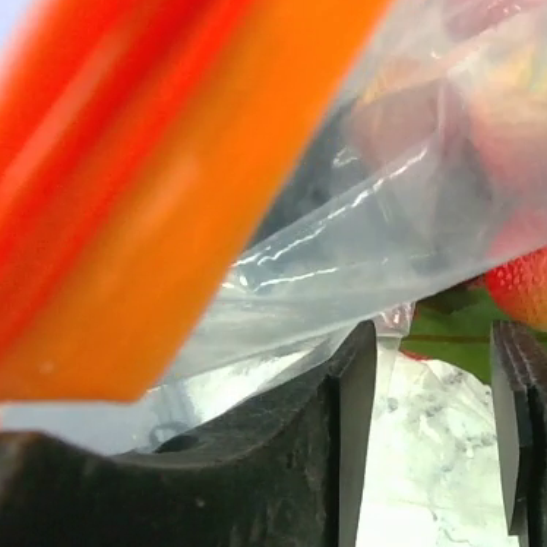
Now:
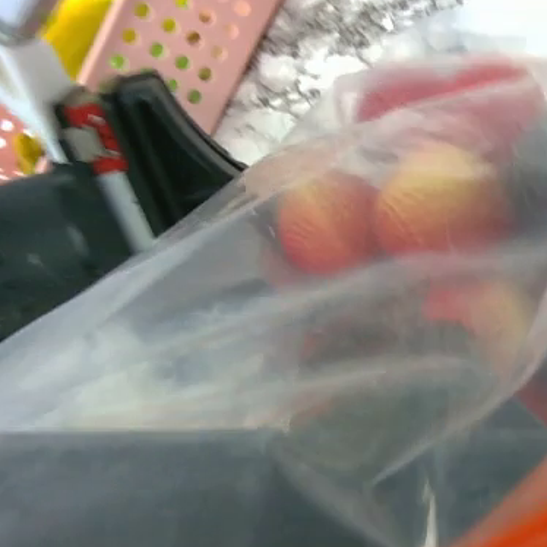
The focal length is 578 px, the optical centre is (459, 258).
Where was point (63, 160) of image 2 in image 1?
moved
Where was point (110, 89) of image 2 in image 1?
moved
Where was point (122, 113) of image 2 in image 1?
moved
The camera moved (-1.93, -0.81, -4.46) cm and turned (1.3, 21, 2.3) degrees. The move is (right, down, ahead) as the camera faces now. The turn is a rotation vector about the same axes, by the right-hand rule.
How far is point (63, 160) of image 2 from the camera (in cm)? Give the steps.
Match in image 1: it moved, so can't triangulate
Estimated depth ≈ 16.6 cm
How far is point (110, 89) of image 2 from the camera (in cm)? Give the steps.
Match in image 1: it moved, so can't triangulate
Estimated depth ≈ 17.2 cm
